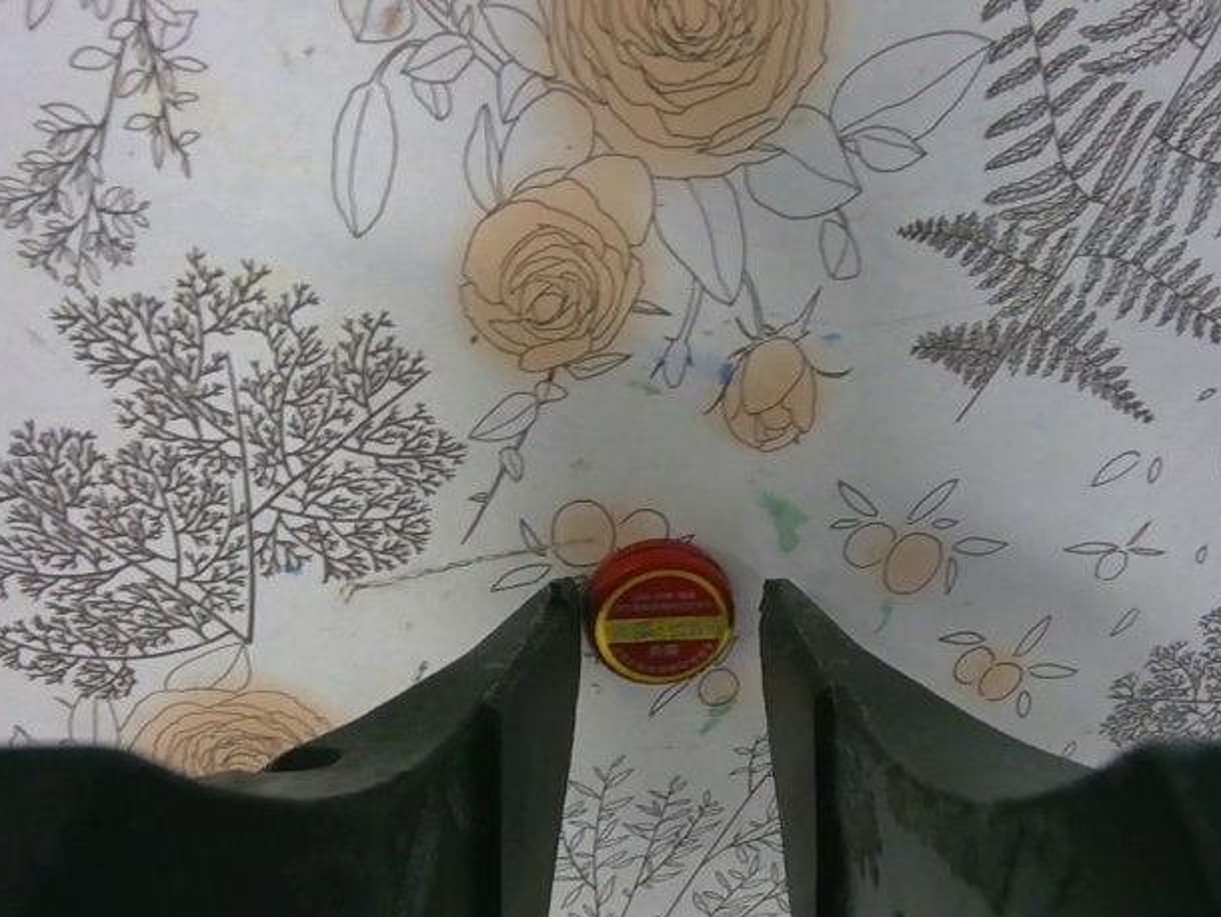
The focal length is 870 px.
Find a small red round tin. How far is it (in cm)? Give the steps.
Pixel: (661, 611)
Edges: (661, 539), (661, 683)
Size in pixels = 683 − 539 = 144 px
Real size ≈ 2.5 cm
Distance = focal length × real size ÷ size in pixels = 870 × 2.5 ÷ 144 = 15.1 cm
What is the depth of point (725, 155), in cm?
12.6
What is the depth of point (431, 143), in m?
0.120
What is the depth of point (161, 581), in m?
0.139
